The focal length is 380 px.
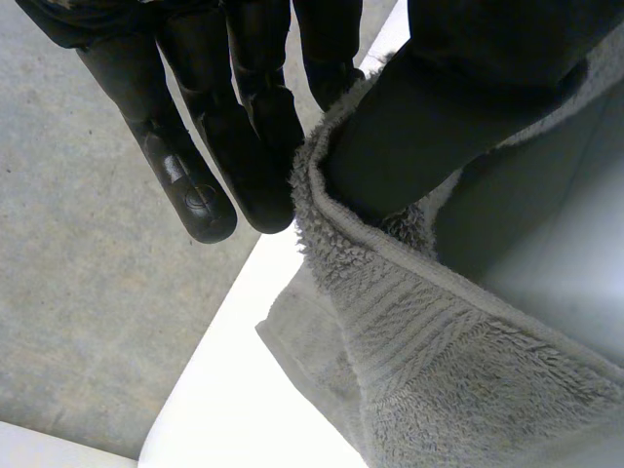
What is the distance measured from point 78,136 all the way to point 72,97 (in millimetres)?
60

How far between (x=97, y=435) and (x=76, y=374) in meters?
0.11

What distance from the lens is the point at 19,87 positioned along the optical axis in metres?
0.55

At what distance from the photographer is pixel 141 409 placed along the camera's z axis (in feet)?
2.10

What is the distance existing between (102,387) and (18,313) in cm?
17.1

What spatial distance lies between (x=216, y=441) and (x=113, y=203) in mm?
397

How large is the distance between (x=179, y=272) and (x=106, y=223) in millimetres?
138

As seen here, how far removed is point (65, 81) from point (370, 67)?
1.658 feet

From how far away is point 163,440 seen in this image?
0.57 metres

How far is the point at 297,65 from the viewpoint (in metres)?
0.72

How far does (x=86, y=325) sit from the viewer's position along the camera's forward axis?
60.2 centimetres

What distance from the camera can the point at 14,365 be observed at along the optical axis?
56.7 cm

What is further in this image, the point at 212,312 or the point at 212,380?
the point at 212,312

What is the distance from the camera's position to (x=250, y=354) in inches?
18.57

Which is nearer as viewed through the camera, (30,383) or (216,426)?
(216,426)

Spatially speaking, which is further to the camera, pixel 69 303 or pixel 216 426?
pixel 69 303

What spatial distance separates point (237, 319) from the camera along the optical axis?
579 mm

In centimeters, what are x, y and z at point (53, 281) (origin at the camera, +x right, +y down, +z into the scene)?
(-39.7, 6.7, 58.0)

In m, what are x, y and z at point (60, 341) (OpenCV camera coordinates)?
(-0.391, 0.162, 0.589)

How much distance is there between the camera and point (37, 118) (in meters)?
0.56

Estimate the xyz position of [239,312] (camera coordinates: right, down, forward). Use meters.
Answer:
(-0.113, 0.115, 0.586)
